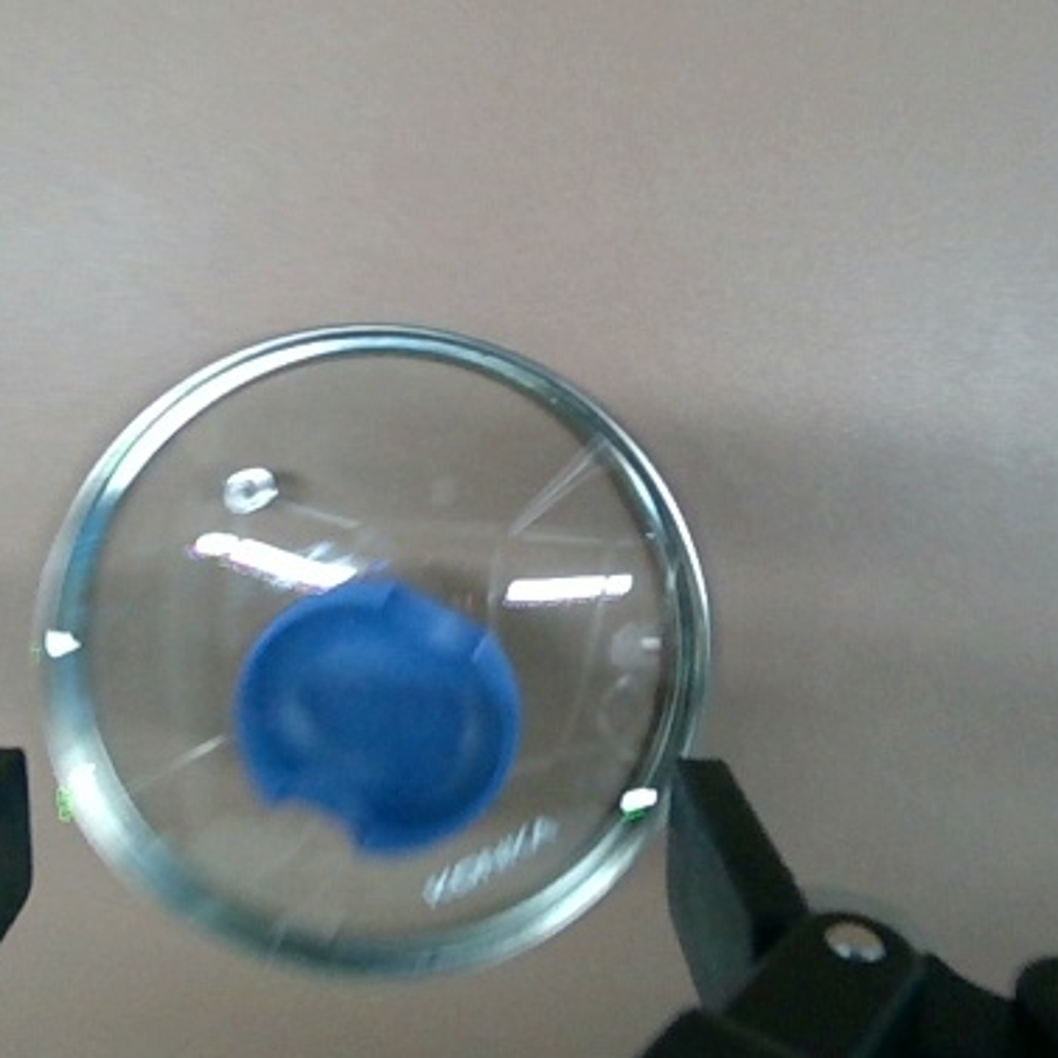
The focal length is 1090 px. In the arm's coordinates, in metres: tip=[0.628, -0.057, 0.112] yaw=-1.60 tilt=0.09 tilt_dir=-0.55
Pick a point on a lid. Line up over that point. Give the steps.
Lid: pixel (374, 607)
Where the gripper would land: (355, 720)
Error right in the picture ≈ 0.004 m
Error up in the picture ≈ 0.022 m
Picture right, in the arm's axes = (cos(yaw), sin(yaw)) = (cos(-1.60), sin(-1.60)) = (-0.029, -1.000)
Picture up, in the arm's axes = (-sin(yaw), cos(yaw)) = (1.000, -0.029)
Move = error right × picture right + error up × picture up = 0.004 × (-0.029, -1.000) + 0.022 × (1.000, -0.029) = (0.022, -0.005) m
Goal = tip + move = (0.628, -0.057) + (0.022, -0.005) = (0.650, -0.062) m
Distance to move = √(0.022² + (-0.005)²) = 0.023 m
Lined up already (within 0.02 m)? 0.023 ≥ 0.02, so no
